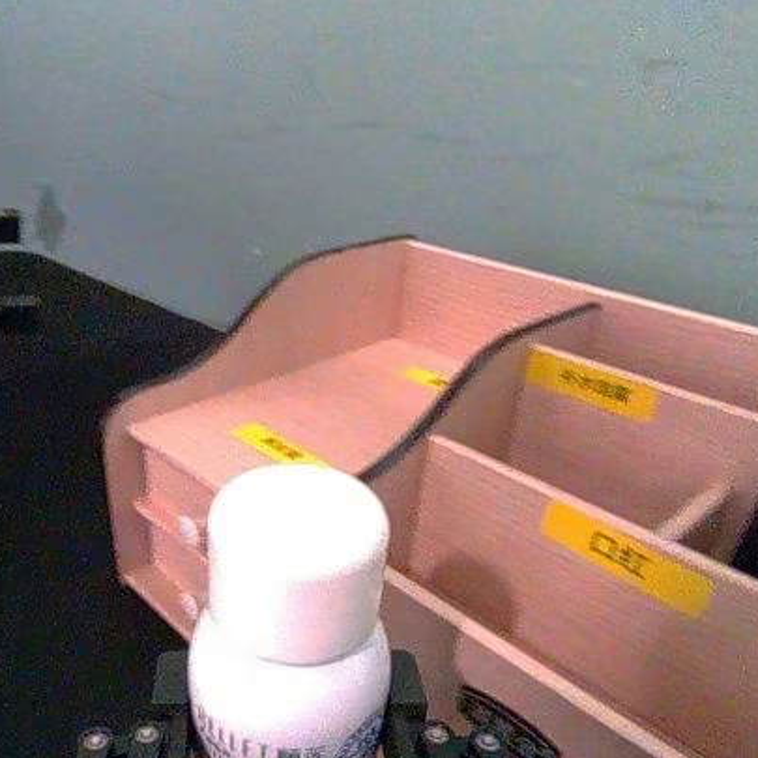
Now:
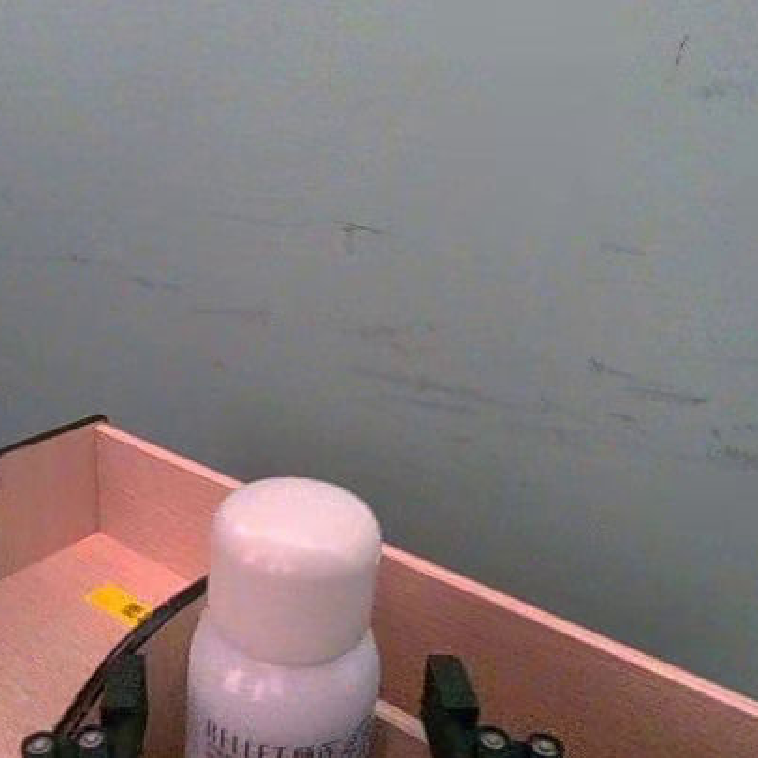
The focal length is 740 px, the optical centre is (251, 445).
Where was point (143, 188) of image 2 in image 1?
[444, 50]
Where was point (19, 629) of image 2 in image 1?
[353, 386]
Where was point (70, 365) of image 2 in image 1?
[348, 223]
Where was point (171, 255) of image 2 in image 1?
[464, 110]
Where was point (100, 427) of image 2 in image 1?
[410, 243]
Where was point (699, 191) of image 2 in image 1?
out of view
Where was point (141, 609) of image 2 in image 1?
[446, 383]
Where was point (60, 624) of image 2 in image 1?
[384, 386]
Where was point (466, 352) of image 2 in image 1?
out of view
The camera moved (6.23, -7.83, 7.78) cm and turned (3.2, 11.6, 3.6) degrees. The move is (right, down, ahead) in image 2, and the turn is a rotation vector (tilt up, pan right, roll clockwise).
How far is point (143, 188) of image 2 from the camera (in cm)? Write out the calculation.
In image 1: (444, 50)
Lens distortion: small
Corrected for the turn = (444, 50) rotated by (-3.2, -11.6, -3.6) degrees = (265, 106)
Parallax in x = 265 - 143 = 122 px
Pixels from centre = 265 - 251 = 14 px
Depth = (focal length · move right - pixels from centre · move ahead) / parallax = (740 · 6.23 - 14 · 7.78) / 122 = (4610.2 - 108.92) / 122 = 4501.28 / 122 = 36.9 cm
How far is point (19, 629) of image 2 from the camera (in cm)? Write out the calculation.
In image 1: (353, 386)
Lens distortion: small
Corrected for the turn = (353, 386) rotated by (-3.2, -11.6, -3.6) degrees = (200, 426)
Parallax in y = 426 - 629 = -203 px
Pixels from centre = 426 - 445 = -19 px
Depth = (focal length · move down - pixels from centre · move ahead) / parallax = (740 · (-7.83) - (-19) · 7.78) / (-203) = (-5794.2 - (-147.82)) / (-203) = -5646.38 / (-203) = 27.8 cm
